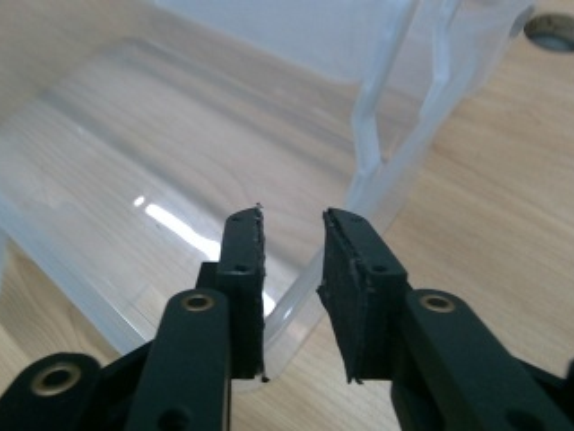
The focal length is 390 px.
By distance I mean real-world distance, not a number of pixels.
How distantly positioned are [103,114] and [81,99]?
0.030 m

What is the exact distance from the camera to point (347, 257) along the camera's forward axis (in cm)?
8.5

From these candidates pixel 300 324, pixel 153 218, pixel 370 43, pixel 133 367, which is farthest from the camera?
pixel 370 43

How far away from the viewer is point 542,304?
213mm

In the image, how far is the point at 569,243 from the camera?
23.0 centimetres

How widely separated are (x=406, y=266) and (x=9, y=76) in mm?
378

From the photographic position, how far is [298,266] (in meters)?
0.230

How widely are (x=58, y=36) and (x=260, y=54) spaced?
0.211 metres

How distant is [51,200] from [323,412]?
0.740 ft

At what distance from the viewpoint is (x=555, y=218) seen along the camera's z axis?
0.238m

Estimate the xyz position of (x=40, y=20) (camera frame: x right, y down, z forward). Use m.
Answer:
(-0.256, -0.203, 0.385)

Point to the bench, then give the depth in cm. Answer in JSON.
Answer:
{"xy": [560, 31], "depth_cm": 32.3}

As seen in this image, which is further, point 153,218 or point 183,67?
point 183,67

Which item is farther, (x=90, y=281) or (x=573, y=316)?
(x=90, y=281)

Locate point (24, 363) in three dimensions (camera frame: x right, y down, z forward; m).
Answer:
(-0.147, 0.083, 0.207)

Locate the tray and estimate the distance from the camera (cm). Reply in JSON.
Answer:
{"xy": [302, 291], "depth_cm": 10.6}

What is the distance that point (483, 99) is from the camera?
0.951 feet

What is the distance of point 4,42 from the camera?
1.213ft

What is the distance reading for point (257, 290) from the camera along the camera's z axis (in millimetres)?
77
